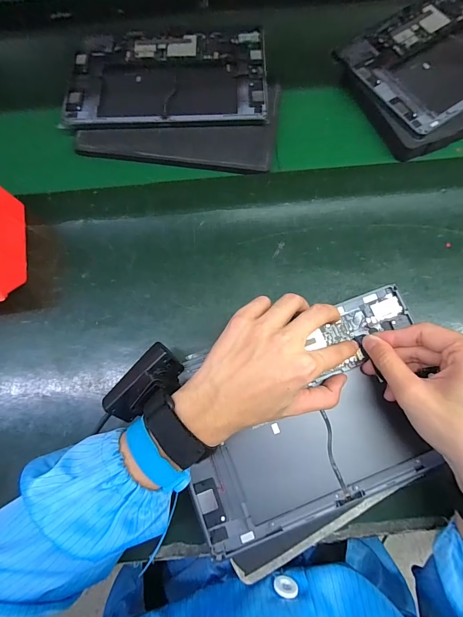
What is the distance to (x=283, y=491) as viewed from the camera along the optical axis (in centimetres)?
28.0

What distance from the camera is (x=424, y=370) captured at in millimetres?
282

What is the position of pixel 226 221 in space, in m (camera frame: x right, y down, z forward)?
(-0.006, -0.102, 0.364)

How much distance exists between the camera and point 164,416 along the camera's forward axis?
24.0cm

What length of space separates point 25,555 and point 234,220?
1.123ft

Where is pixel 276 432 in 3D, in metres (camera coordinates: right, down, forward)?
(0.042, 0.116, 0.293)

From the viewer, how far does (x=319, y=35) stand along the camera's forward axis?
0.43 m

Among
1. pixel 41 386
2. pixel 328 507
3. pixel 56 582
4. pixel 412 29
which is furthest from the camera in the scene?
pixel 412 29

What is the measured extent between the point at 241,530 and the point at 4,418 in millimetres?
258

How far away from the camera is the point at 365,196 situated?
14.56 inches

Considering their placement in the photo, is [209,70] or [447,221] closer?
[447,221]

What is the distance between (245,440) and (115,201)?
302mm

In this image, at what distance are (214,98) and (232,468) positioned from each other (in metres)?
0.43

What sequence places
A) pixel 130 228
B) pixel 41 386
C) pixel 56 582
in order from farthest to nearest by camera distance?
pixel 130 228
pixel 41 386
pixel 56 582

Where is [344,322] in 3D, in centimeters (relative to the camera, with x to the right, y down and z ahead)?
(11.3, 1.4, 31.4)

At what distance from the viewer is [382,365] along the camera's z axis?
0.894 feet

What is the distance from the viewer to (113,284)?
13.84 inches

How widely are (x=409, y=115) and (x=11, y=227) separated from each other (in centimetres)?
46.7

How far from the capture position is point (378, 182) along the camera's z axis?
1.221ft

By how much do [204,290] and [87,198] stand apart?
0.18 m

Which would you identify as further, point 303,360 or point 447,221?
point 447,221

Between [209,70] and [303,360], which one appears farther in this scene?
[209,70]

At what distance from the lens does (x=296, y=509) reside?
0.27 metres
